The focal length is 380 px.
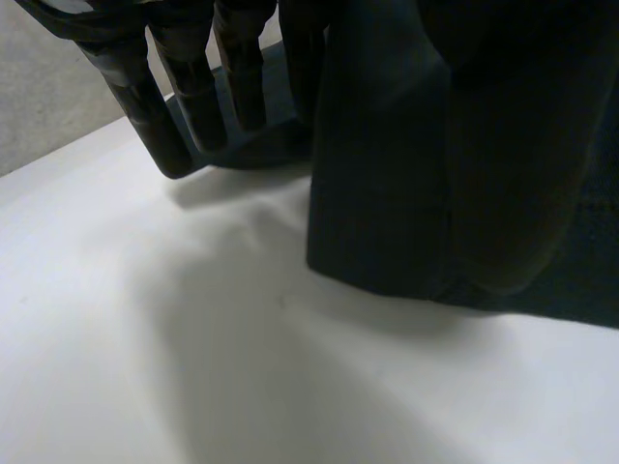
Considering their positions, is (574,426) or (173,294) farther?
(173,294)

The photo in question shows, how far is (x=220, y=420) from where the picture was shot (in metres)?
0.121

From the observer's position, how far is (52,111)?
0.504 metres

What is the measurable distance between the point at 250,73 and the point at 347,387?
0.115 meters

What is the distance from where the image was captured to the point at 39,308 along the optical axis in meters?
0.202

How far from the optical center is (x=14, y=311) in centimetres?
20.7

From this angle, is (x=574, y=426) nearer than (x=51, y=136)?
Yes

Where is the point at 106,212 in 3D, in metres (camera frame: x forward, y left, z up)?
(0.278, 0.150, 0.017)

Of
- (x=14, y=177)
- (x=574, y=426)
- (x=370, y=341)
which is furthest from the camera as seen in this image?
(x=14, y=177)

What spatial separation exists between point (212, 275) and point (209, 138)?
0.066 m

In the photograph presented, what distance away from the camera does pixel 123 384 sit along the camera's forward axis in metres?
0.143

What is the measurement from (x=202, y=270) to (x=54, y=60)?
1.576ft

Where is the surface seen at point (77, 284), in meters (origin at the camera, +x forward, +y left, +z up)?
(0.209, 0.129, -0.027)

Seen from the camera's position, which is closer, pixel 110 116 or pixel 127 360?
pixel 127 360

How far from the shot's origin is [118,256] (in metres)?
0.219

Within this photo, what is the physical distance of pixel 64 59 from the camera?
1.623 feet

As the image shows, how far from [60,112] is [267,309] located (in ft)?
1.704

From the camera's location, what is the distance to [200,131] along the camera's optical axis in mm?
144

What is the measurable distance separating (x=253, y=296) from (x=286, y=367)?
40 millimetres

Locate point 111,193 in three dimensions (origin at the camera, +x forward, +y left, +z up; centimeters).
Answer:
(30.5, 16.1, 3.4)

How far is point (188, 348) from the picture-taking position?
0.148 meters

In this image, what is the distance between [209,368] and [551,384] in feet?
0.362

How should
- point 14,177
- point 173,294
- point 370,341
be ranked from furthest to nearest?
point 14,177, point 173,294, point 370,341
